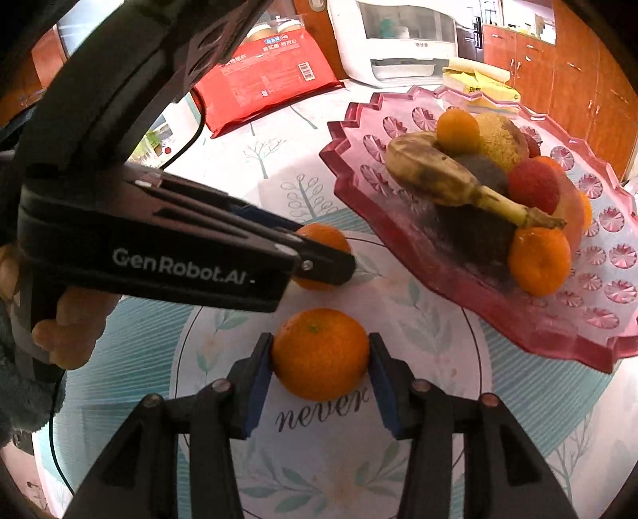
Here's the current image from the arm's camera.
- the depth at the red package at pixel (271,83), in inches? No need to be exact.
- 14 inches
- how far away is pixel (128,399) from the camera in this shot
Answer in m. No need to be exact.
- 0.13 meters
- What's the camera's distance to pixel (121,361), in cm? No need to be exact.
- 16 centimeters
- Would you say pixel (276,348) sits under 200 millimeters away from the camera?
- yes
